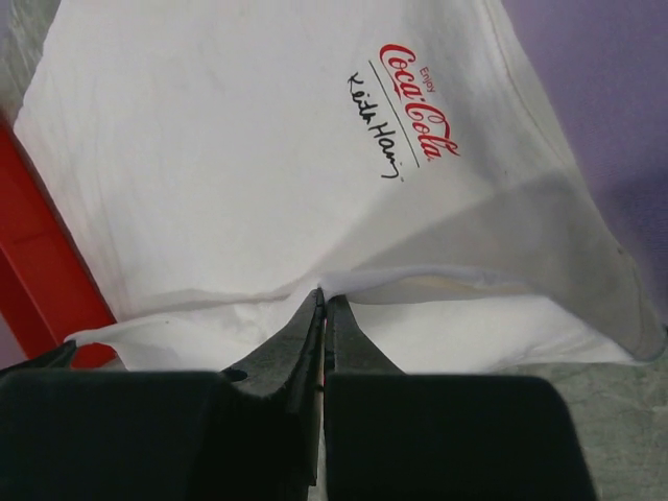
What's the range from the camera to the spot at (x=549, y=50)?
11.6 cm.
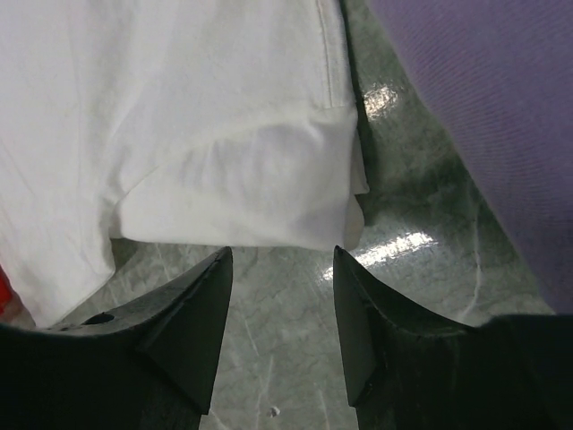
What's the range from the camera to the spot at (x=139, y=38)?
21.7 cm.
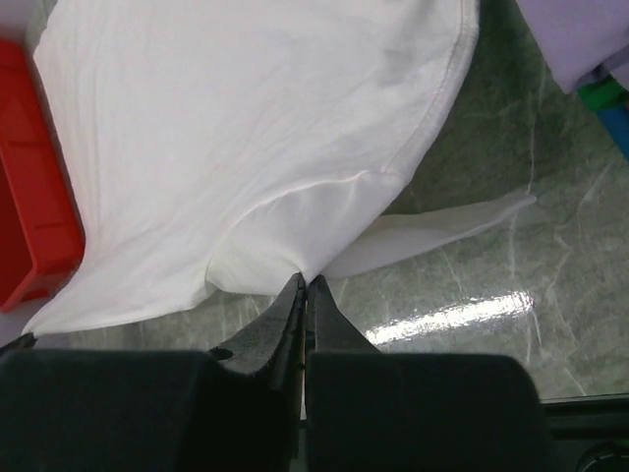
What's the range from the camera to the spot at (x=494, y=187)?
23.6 cm.
